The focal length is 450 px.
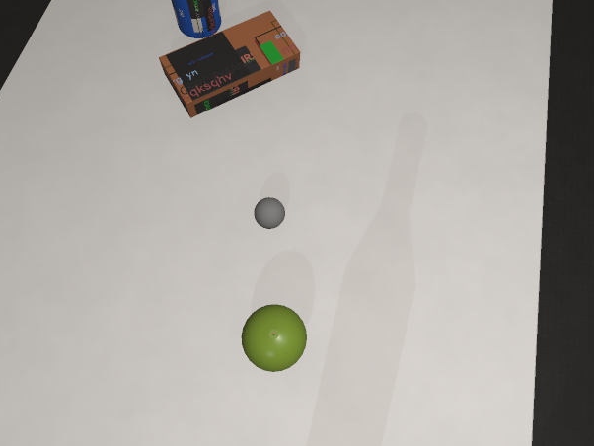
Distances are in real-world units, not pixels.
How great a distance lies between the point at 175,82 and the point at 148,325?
0.33 meters

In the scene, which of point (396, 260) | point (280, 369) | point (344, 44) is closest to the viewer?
point (280, 369)

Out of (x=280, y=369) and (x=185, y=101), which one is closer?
(x=280, y=369)

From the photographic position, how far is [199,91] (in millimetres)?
615

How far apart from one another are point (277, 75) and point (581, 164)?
3.727 ft

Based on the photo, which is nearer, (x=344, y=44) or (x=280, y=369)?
(x=280, y=369)

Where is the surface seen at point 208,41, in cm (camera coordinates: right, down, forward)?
(-12.7, -25.9, 64.4)

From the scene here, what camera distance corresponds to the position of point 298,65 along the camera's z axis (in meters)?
0.67

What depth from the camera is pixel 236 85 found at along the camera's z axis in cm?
63.2

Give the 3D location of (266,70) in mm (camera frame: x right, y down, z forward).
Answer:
(-43, -217, 640)

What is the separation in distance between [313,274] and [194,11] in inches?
15.93

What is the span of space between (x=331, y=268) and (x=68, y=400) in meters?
0.34

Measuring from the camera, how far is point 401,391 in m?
0.53

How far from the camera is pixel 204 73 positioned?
62.5 centimetres

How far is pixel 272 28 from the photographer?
2.155 feet

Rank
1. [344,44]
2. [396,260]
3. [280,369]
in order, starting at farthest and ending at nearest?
[344,44]
[396,260]
[280,369]

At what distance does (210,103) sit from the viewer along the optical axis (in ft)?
2.08

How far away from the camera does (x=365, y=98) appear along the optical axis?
0.67 m

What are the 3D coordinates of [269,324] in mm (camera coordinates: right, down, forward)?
(-29, 108, 482)

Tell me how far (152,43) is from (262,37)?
6.86 inches

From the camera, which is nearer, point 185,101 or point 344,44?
point 185,101

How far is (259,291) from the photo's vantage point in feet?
1.84

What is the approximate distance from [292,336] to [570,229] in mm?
1136
